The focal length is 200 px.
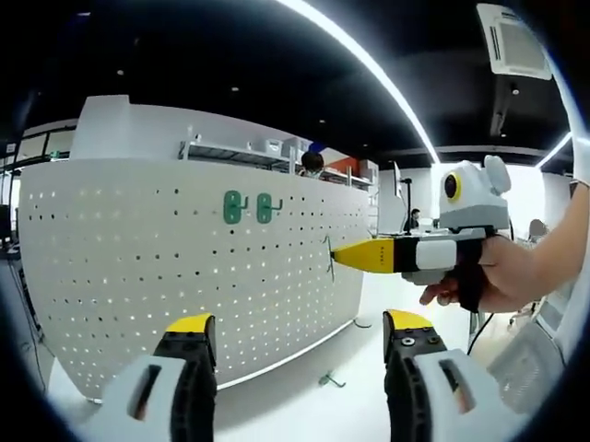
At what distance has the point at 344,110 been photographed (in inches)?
111.66

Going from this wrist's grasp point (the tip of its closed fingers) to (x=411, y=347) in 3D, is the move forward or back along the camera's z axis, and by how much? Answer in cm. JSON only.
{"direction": "back", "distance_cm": 6.2}

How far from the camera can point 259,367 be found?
296 millimetres

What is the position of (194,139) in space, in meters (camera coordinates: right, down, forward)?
(-1.171, -0.972, 1.833)

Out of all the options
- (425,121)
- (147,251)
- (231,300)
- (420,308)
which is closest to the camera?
(147,251)

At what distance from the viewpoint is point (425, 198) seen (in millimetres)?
4564

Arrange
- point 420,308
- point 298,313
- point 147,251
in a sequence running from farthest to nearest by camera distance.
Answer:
point 420,308 > point 298,313 > point 147,251

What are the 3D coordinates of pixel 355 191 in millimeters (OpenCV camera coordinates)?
(139, -83, 453)

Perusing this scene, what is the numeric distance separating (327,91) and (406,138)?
95.70 inches

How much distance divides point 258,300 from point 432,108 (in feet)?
12.462

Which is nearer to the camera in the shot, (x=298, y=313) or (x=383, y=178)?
(x=298, y=313)

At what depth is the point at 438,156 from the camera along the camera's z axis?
4073 mm

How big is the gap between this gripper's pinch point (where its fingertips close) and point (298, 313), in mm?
257

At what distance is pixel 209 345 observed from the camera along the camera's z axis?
3.01 inches

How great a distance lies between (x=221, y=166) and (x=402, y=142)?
4819 mm

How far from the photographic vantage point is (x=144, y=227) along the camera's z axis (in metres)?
0.174

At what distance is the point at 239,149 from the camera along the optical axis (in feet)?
7.450

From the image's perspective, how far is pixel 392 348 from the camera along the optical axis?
0.068 metres

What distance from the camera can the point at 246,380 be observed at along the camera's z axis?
0.272 meters

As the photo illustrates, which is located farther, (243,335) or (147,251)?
(243,335)

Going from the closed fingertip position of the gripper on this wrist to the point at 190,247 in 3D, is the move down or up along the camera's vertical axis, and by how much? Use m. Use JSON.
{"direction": "up", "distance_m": 0.023}

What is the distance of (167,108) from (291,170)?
81.97 inches

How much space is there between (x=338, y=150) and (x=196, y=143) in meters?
3.401

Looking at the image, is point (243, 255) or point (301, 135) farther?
point (301, 135)

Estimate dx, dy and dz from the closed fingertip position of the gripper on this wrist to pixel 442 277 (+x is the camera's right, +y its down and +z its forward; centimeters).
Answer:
(12.3, -0.7, 0.2)

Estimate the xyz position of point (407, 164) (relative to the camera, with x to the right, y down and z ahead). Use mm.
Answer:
(3147, -1753, 4791)

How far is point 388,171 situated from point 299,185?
556.4 cm
